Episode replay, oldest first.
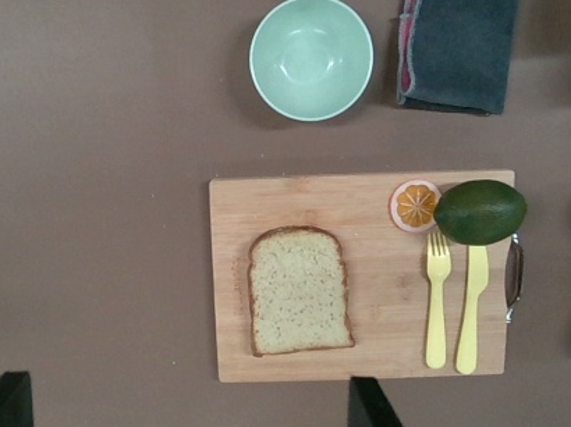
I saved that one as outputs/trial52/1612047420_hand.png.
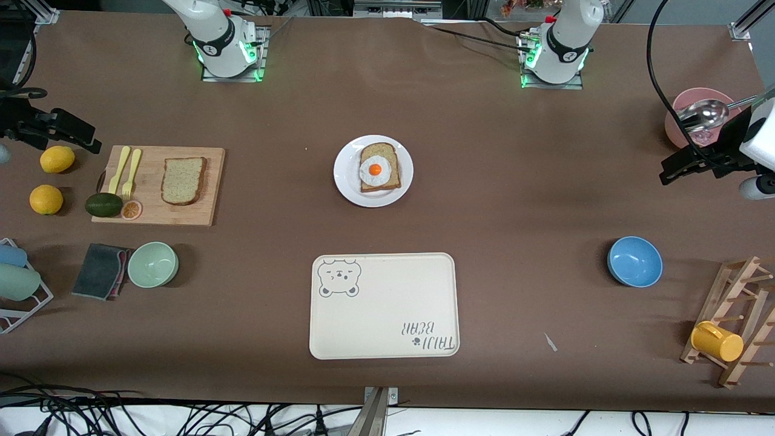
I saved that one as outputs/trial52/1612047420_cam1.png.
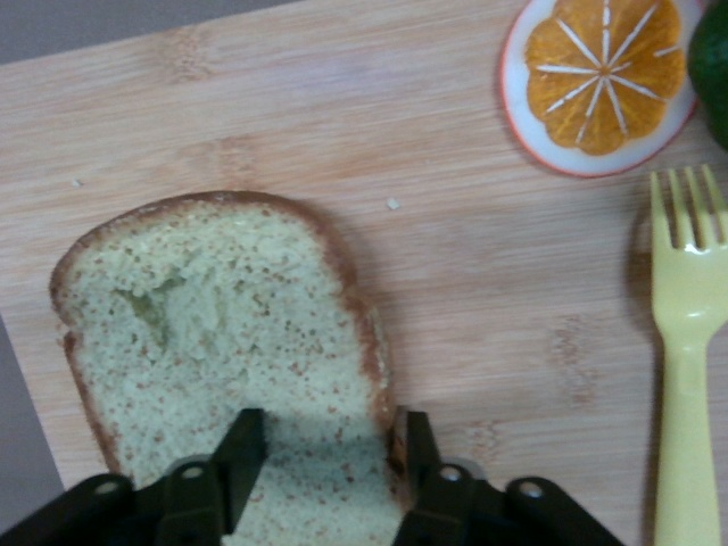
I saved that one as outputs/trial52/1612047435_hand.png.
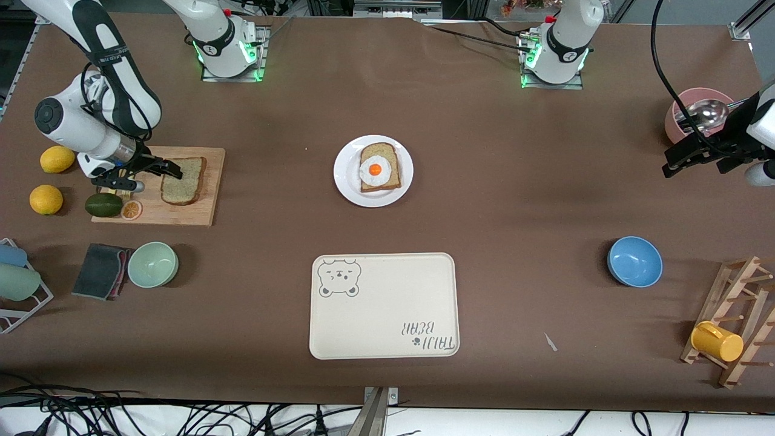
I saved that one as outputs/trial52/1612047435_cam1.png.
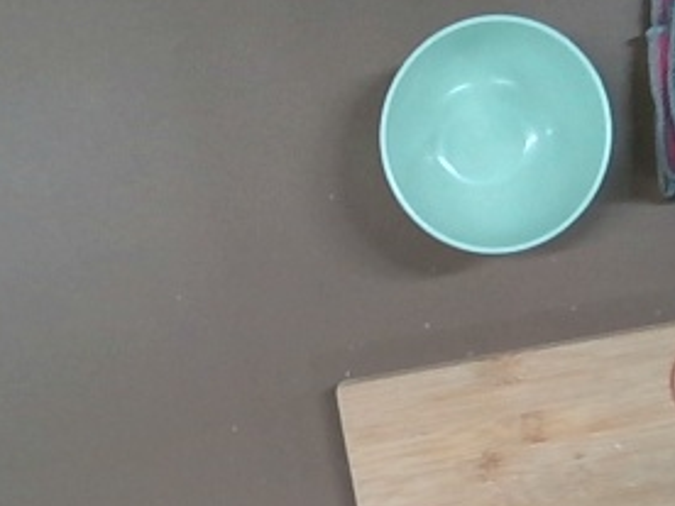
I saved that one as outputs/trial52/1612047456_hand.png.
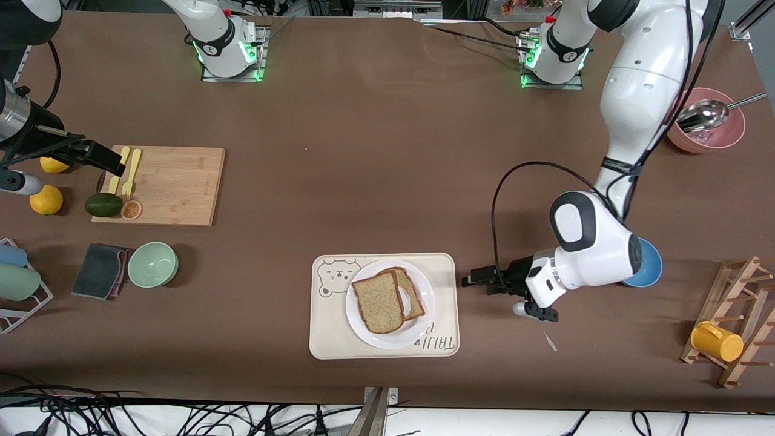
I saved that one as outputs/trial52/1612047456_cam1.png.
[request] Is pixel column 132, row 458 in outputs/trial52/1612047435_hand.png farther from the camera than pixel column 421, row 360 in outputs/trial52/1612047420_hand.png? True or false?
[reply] false
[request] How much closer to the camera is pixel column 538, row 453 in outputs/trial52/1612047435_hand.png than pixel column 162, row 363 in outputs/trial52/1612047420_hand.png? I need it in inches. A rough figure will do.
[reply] 18 in
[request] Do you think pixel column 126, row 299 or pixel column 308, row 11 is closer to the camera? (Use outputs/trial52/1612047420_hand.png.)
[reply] pixel column 308, row 11
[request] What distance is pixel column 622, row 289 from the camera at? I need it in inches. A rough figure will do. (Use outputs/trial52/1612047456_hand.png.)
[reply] 22 in
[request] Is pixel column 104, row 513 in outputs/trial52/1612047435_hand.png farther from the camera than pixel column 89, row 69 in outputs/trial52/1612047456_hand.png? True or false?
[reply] false
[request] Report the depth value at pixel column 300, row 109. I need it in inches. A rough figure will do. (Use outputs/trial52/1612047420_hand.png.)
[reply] 22 in
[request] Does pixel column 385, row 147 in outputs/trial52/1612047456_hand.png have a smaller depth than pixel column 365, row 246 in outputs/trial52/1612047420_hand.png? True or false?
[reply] true
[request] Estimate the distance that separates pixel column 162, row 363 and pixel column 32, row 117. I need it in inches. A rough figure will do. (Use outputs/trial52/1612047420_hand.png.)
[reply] 13 in
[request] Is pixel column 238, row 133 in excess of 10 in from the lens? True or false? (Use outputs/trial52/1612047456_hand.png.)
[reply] true
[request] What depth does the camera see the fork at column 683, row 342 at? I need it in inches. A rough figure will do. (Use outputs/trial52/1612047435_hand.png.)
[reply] 5 in
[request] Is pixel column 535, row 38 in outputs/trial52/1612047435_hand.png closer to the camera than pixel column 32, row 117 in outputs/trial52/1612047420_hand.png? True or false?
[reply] true
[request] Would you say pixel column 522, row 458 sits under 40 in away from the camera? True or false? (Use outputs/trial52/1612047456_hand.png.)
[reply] true
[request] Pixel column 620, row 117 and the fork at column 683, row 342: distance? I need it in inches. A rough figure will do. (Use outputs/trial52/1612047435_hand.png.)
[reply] 3 in
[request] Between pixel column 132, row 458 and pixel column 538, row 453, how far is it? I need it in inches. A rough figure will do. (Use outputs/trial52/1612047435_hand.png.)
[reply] 6 in
